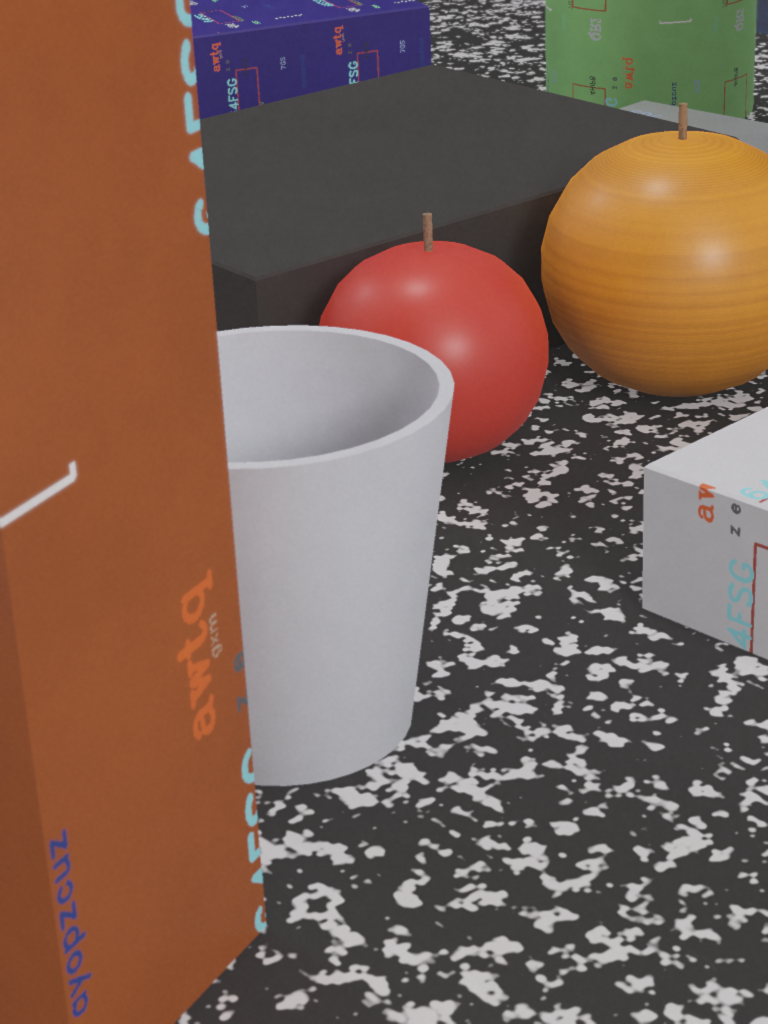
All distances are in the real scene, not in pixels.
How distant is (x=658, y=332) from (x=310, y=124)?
190mm

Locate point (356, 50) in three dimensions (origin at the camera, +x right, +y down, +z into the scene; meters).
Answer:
(-0.011, -0.186, 0.825)

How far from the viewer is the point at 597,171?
58.9 centimetres

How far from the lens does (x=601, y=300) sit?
579 millimetres

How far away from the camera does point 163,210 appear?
1.036 feet

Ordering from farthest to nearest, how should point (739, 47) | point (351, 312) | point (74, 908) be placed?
point (739, 47) > point (351, 312) > point (74, 908)

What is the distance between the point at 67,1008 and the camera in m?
0.331

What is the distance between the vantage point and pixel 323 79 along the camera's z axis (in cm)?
82.4

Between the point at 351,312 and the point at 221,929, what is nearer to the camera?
the point at 221,929

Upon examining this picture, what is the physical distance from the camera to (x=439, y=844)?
1.344ft

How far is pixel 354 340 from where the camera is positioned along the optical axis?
45.0 centimetres

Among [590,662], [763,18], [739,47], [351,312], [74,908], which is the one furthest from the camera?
[763,18]

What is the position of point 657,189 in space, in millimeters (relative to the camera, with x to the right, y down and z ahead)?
(76, -90, 572)

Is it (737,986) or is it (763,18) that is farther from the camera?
(763,18)

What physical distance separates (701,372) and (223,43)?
30.2cm

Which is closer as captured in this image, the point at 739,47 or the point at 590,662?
the point at 590,662

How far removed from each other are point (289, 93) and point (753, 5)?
20.2 cm

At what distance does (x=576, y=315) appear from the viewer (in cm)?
58.9

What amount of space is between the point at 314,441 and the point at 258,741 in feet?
0.241

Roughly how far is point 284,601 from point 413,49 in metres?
0.477

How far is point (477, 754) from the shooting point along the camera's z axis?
0.439 meters

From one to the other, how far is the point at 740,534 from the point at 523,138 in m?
0.258

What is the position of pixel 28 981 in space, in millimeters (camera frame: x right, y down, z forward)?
(-58, 76, 333)
